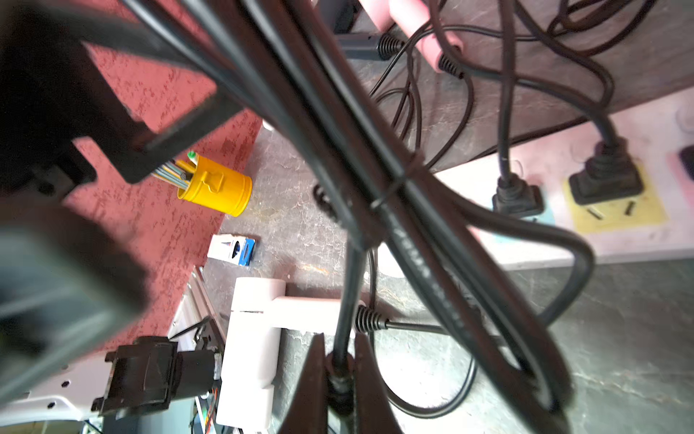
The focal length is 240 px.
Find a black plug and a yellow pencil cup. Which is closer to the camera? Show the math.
Black plug: at (608, 179), depth ~ 12.3 cm
Yellow pencil cup: at (220, 188), depth ~ 49.1 cm
Comparison: 12.3 < 49.1
Closer to the camera: black plug
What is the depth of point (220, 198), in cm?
49.7
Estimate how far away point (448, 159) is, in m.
0.241
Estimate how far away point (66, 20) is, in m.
0.077
